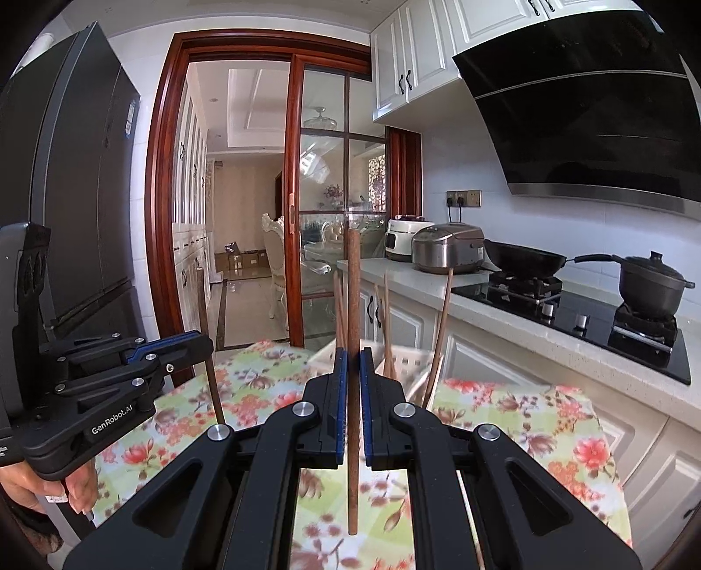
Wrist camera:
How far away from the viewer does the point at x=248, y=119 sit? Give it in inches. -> Around 134.6in.
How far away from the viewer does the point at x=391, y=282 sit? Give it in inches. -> Around 40.3in.
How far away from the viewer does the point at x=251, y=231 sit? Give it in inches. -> Around 216.4in.
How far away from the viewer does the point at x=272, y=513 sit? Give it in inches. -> Around 1.6in.
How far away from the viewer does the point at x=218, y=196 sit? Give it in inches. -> Around 195.6in.
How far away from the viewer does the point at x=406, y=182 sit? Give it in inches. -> Around 65.4in.
